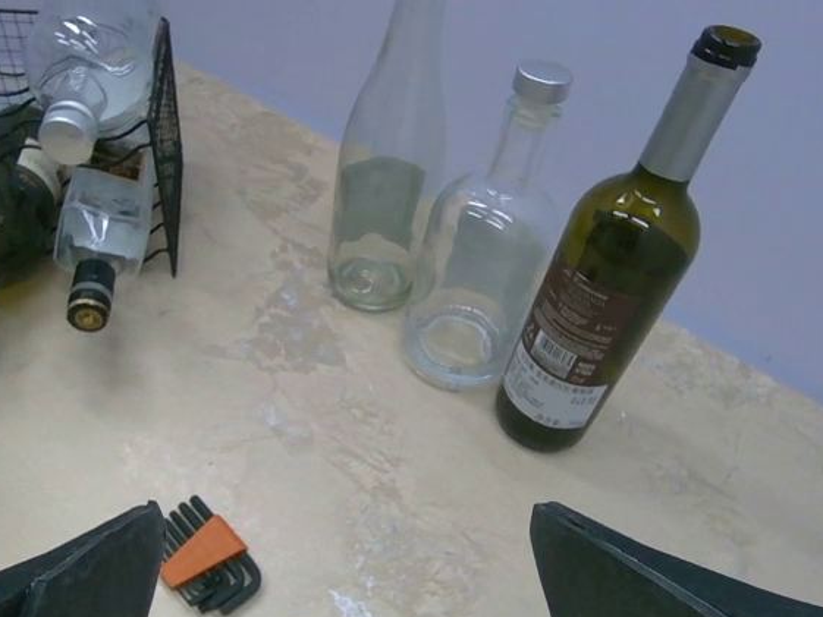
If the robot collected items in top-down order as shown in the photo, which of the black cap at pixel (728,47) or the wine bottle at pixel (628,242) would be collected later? the wine bottle
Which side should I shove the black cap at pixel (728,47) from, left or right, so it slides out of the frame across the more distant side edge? right
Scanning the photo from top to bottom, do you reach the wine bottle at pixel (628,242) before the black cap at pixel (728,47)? no
